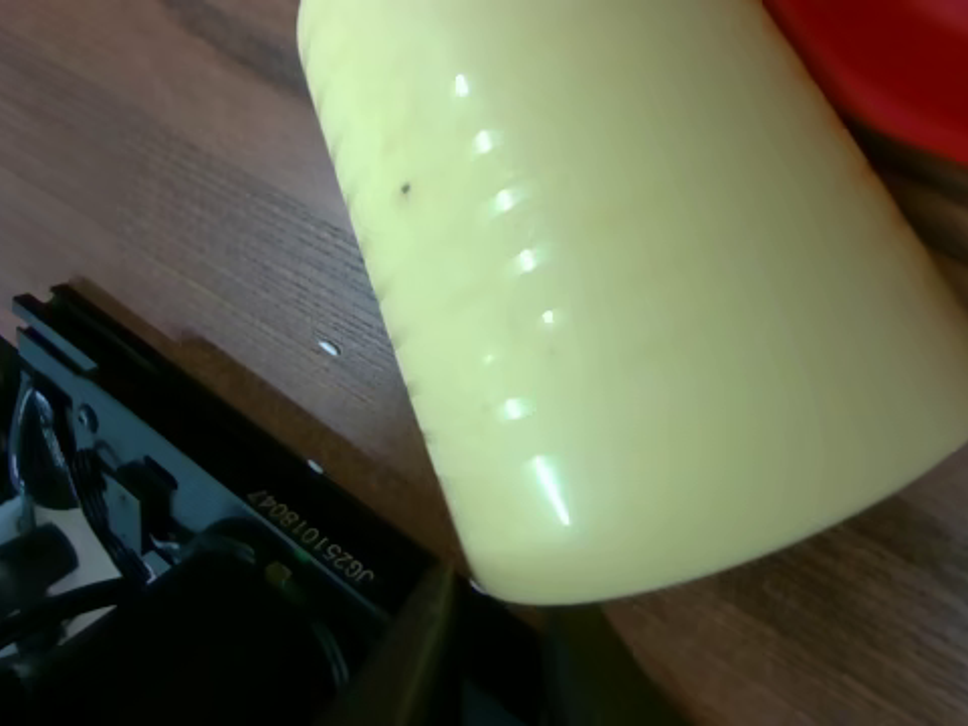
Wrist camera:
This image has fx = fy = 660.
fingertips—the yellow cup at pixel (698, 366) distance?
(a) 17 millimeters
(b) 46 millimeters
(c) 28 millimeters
(b) 46 millimeters
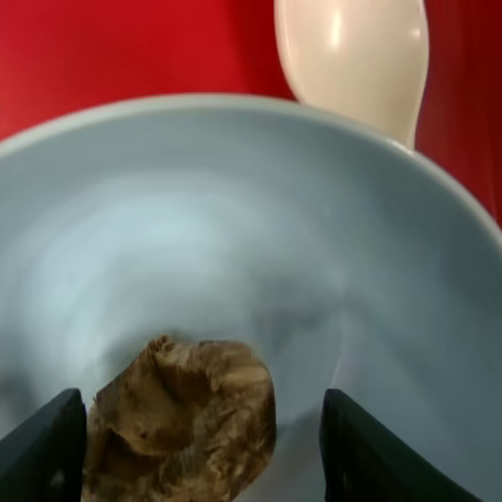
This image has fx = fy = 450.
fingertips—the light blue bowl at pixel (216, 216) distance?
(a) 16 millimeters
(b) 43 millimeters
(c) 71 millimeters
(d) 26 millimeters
(b) 43 millimeters
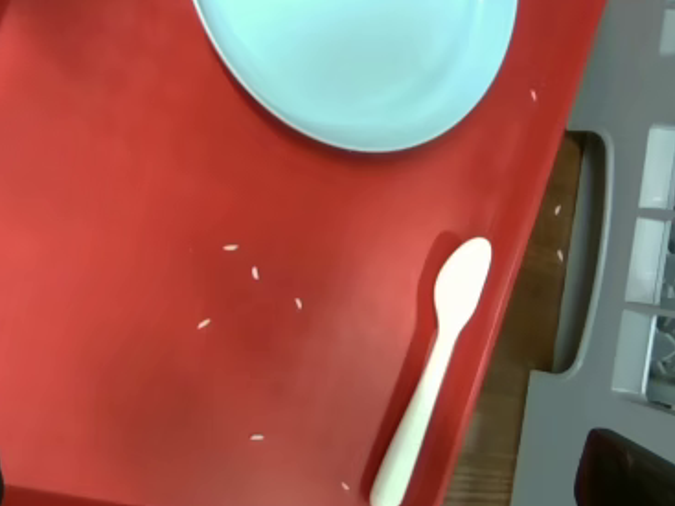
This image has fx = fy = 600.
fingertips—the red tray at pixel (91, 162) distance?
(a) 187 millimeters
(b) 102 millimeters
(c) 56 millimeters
(a) 187 millimeters
